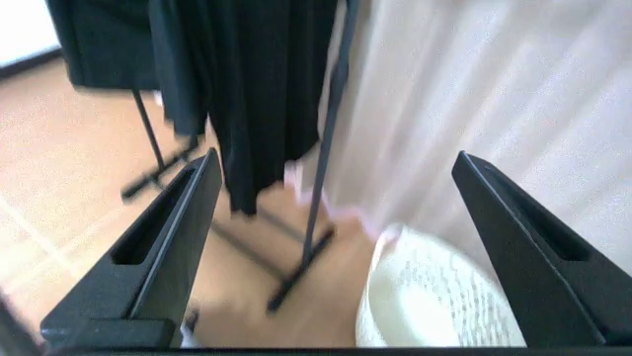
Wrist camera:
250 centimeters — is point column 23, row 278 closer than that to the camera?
yes
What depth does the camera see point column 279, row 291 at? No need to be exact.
That's 108 centimeters.
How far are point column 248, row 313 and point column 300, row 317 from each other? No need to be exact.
Estimated: 17 centimeters.
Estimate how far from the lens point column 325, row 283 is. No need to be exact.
The camera is 113 centimeters from point column 325, row 283.
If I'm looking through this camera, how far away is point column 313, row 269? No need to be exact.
About 116 centimeters from the camera.
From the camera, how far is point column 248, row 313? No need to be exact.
104 centimeters, roughly.
